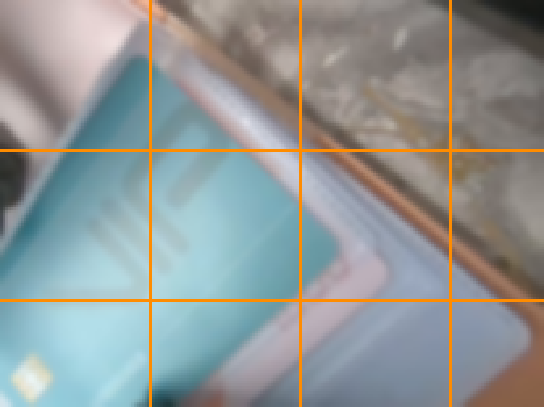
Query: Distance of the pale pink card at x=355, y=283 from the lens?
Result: 9.1cm
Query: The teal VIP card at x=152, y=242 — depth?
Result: 9.1cm
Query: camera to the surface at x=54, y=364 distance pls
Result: 9.4cm
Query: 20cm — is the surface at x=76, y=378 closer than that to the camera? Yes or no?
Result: yes
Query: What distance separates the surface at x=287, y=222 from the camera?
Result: 9.1cm
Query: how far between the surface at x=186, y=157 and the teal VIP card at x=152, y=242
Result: 1.9cm
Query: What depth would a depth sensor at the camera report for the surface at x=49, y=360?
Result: 9.3cm
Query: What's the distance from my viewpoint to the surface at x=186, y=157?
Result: 9.0cm
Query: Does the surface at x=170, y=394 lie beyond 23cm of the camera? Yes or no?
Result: no
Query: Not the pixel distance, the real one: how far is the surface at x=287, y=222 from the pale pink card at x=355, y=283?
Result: 1.7cm
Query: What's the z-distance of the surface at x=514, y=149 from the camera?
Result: 8.9cm
